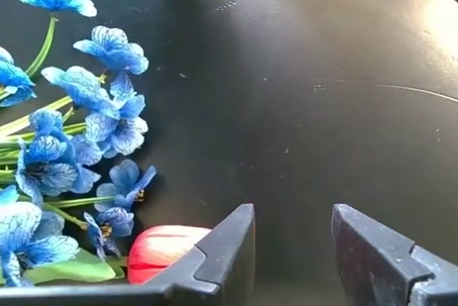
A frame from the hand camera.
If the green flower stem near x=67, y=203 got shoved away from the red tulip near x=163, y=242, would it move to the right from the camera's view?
no
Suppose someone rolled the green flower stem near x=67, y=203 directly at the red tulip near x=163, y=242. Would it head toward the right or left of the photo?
right
